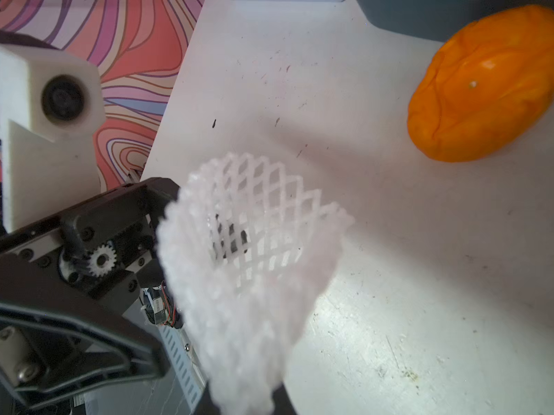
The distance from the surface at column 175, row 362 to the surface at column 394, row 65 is 17 inches.
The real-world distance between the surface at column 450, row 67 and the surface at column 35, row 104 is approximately 9 inches.
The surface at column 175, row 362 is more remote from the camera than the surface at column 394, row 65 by 4 inches.
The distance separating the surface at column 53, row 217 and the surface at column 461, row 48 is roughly 10 inches.
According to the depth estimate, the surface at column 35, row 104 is 3 inches from the camera.
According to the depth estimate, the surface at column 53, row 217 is 4 inches from the camera.
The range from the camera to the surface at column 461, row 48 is 6 inches.
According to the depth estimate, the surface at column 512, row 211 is 7 inches from the camera.
